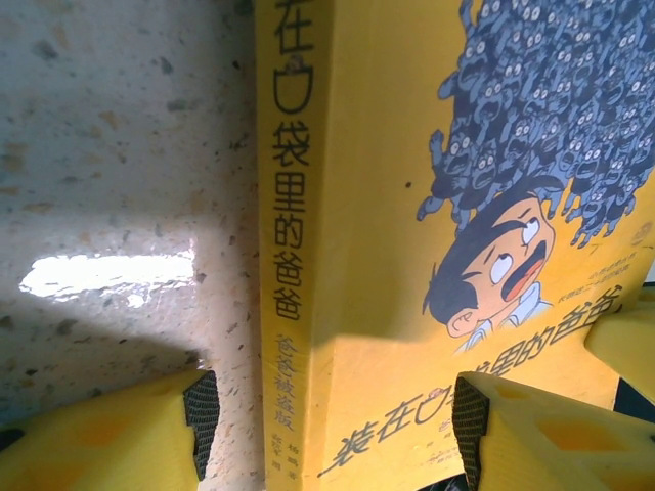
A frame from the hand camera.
distance from camera to the yellow book at <409, 204>? In mm, please. Use a full sentence. Answer: The range from the camera to the yellow book at <409, 204> is 72 mm.
distance point <541, 261> and point <119, 232>
In mm, please. Tell me briefly. Answer: Straight-line distance, point <541, 261> to point <119, 232>: 104 mm.
How far is point <119, 232> from me, looking through this camera? In mm, please. Use a full sentence. Answer: Point <119, 232> has a depth from the camera of 64 mm.
Depth of point <380, 133> from the viewer? In mm, please. Use a full sentence. Answer: The z-distance from the camera to point <380, 133> is 61 mm.
Give me the depth of point <541, 261>. In mm, please. Use a full sentence. Answer: The distance between the lens and point <541, 261> is 110 mm.
